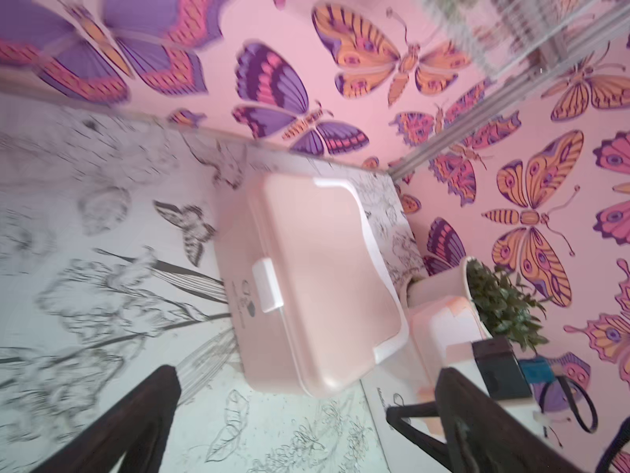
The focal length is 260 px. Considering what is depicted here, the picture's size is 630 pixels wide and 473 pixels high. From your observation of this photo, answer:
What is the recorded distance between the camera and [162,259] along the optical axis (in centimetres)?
32.2

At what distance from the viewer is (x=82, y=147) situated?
0.310 m

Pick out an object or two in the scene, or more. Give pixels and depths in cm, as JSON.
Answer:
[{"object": "beige-pink plastic case", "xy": [323, 261], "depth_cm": 28.4}]

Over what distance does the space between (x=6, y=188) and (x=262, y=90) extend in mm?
331

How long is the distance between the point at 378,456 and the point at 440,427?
0.550 feet

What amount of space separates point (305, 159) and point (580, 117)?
1.779 ft

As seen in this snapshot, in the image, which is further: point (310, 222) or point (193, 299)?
point (193, 299)

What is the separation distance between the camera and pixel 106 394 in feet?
0.818

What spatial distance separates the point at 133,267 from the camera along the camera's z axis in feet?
0.983

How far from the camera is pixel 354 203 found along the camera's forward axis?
34.6cm

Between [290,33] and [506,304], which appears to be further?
[506,304]

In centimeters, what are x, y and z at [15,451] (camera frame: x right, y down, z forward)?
(-23.8, 16.0, 20.5)

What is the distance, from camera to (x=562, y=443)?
1.847 feet

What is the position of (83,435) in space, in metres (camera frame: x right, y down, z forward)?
(-0.057, 0.046, 0.064)

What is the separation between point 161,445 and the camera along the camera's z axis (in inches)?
3.33

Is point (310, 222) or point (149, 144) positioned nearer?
point (310, 222)

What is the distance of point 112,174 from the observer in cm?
32.1

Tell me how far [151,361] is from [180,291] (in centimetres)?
7.5
